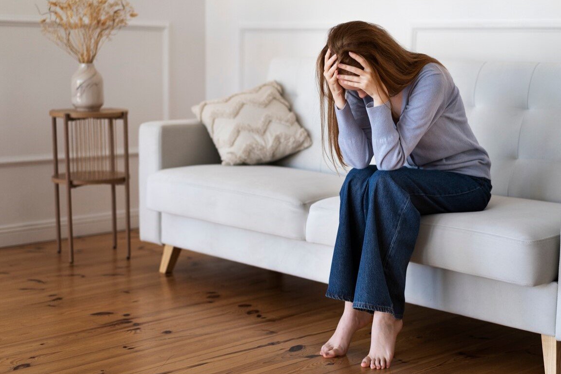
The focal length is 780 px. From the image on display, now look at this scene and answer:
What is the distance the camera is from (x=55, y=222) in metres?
3.81

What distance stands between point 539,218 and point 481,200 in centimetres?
20

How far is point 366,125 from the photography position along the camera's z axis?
247 cm

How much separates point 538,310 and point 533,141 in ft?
2.40

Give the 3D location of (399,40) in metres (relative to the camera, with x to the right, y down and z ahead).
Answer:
(0.54, -0.66, 3.54)

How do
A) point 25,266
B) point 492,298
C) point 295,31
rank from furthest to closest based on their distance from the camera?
point 295,31 → point 25,266 → point 492,298

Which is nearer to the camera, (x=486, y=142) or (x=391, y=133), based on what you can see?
(x=391, y=133)

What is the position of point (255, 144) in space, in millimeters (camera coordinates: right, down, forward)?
(-104, -178, 3260)

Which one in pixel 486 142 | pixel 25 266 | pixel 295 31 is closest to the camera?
pixel 486 142

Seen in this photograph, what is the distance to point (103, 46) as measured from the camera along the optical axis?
4.02 meters

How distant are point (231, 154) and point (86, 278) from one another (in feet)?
2.55

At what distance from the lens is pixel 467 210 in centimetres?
235

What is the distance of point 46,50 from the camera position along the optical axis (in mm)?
3821

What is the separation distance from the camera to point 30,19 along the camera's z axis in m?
3.74

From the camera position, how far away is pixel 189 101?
4.47 metres

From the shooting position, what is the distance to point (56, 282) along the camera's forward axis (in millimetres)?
3156

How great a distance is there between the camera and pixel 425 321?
8.87 ft

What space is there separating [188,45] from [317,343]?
2.44 meters

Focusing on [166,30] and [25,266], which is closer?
[25,266]

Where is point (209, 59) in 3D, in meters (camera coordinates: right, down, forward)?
(-0.41, -0.73, 4.51)

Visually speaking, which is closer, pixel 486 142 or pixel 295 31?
pixel 486 142

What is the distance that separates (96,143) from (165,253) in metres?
0.94

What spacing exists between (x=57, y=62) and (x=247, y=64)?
3.35ft
